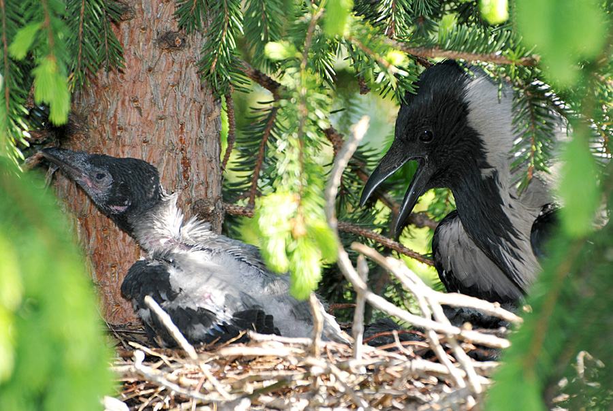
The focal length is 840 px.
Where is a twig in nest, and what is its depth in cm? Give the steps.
Position in the image: (437, 294)
Edges: (351, 247), (517, 323)
Apparent size = sqrt((517 - 351)^2 + (323 - 247)^2) = 183 px
True size ≈ 13.9 cm
Depth = focal length * true size / apparent size = 840 * 13.9 / 183 = 63.8 cm
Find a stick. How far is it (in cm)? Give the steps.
Position in the image: (171, 327)
Edges: (145, 295), (197, 359)
Apparent size = sqrt((197 - 145)^2 + (359 - 295)^2) = 82 px
True size ≈ 6.8 cm
Depth = focal length * true size / apparent size = 840 * 6.8 / 82 = 69.7 cm
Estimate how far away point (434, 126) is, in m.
0.925
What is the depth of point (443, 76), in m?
0.921
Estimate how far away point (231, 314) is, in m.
0.829
